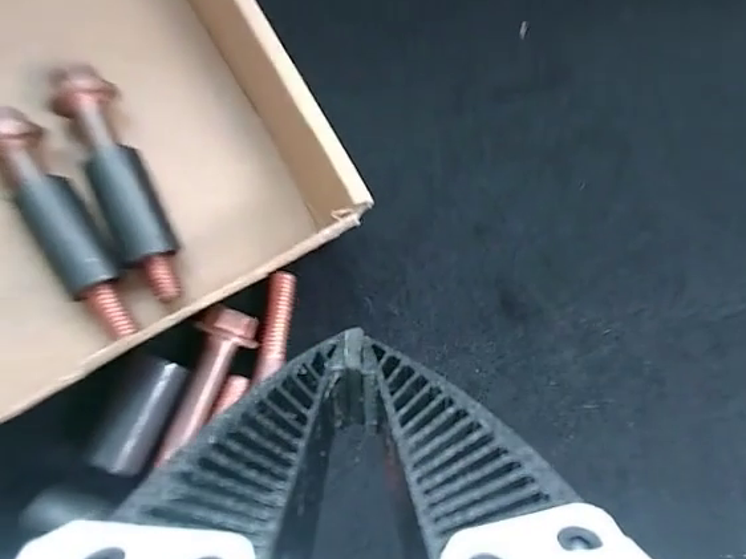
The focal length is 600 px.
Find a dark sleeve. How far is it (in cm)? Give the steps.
Position in the image: (133, 416)
Edges: (110, 403), (165, 429)
Span in pixels = √((165 - 110)² + (429 - 403)²) = 61 px
Actual span ≈ 1.5 cm
Depth = focal length · actual span / span in pixels = 600 · 1.5 / 61 = 14.8 cm
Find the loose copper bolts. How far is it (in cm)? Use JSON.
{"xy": [232, 349], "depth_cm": 17.0}
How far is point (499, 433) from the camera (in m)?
0.10
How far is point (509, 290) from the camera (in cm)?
20.0
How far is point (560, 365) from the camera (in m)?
0.20
